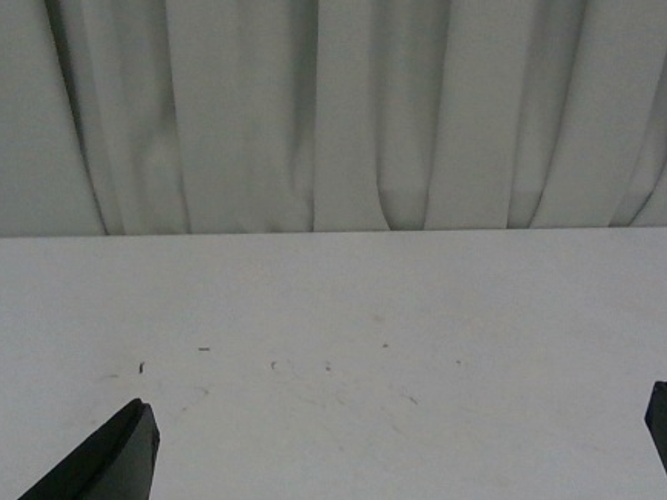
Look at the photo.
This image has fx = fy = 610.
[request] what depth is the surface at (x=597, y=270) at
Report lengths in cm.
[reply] 64.7 cm
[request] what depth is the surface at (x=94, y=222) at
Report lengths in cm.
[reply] 63.9 cm
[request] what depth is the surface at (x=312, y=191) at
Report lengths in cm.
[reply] 63.3 cm
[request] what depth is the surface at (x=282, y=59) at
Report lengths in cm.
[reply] 56.0 cm
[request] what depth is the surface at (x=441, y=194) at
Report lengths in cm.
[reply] 63.2 cm
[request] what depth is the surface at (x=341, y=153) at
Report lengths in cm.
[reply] 60.0 cm
